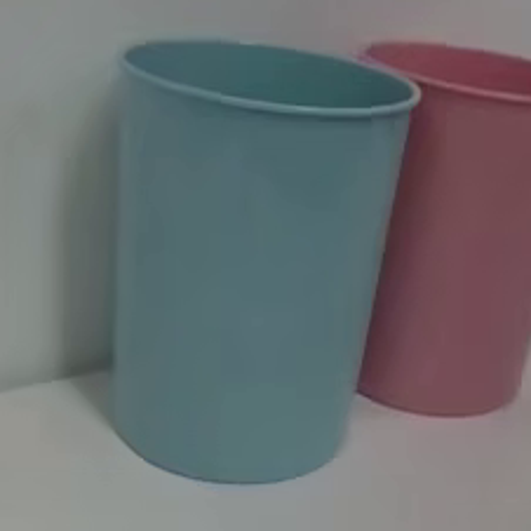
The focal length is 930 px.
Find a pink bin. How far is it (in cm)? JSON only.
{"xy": [473, 238], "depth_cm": 54.6}
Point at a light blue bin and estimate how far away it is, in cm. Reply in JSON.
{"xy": [252, 264], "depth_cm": 45.1}
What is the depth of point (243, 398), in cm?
48.3
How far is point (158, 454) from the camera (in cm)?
50.7
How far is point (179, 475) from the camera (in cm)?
50.5
